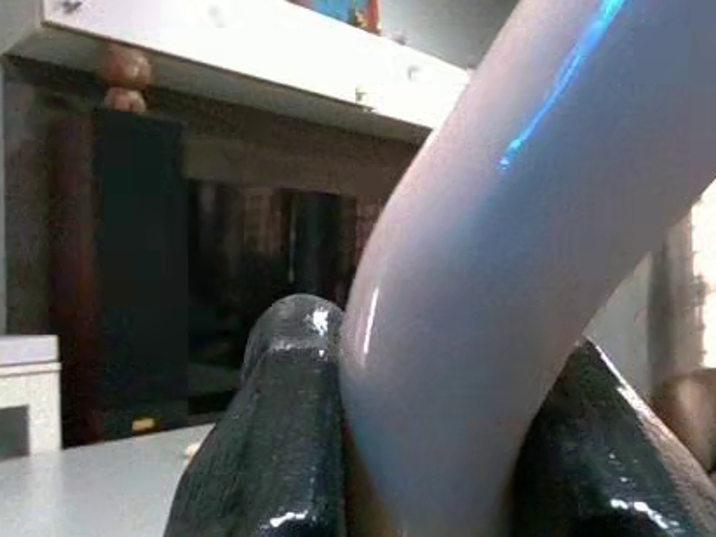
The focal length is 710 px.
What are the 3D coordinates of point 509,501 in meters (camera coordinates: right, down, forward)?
(0.015, 0.023, 0.069)

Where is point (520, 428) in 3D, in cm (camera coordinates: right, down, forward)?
(1.5, 1.5, 6.6)

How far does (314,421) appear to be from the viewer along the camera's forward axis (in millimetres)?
66

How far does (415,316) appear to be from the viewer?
6.3 centimetres

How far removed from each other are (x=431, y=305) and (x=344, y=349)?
13 mm

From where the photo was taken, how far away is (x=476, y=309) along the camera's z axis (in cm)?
6.0

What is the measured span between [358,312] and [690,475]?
0.107ft

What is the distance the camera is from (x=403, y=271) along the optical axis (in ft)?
0.21

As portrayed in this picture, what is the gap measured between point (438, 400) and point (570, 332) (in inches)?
0.52

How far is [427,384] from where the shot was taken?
0.208ft

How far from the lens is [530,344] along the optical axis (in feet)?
0.20

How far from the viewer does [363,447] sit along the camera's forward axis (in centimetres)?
6.9

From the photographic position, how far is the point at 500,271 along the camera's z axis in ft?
0.19
